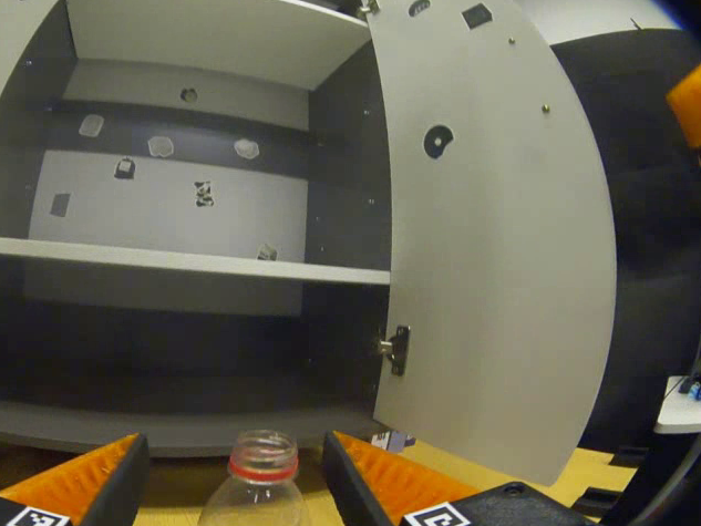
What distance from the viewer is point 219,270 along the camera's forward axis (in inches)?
12.27

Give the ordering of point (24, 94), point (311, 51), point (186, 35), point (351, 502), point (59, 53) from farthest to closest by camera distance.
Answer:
point (311, 51) > point (186, 35) > point (59, 53) > point (24, 94) > point (351, 502)

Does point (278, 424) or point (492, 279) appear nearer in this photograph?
point (492, 279)

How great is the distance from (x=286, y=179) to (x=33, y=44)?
0.511 m

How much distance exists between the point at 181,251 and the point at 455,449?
52.5cm

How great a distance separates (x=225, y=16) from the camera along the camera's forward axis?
41.1 cm

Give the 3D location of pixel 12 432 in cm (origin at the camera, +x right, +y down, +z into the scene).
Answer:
(-27.9, 18.1, 16.9)

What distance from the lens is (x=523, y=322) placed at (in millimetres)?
268

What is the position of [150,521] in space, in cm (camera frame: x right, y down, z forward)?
(-18.6, 33.4, 24.7)

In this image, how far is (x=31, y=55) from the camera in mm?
227

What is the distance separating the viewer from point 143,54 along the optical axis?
470mm

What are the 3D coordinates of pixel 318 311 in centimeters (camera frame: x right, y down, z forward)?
(-5.0, 8.8, 56.3)

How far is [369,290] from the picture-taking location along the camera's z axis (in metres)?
0.460

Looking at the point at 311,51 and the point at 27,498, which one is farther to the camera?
the point at 311,51

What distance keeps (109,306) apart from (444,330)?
46.3 centimetres

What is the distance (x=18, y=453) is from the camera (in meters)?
0.229

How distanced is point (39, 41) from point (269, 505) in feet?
1.903

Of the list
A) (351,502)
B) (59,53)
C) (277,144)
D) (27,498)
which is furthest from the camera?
(277,144)

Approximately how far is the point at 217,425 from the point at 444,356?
25.1cm

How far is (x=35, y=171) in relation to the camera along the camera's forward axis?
37.8cm

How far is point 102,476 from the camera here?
8.1cm

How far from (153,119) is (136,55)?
0.539ft

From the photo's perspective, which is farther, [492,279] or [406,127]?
[406,127]
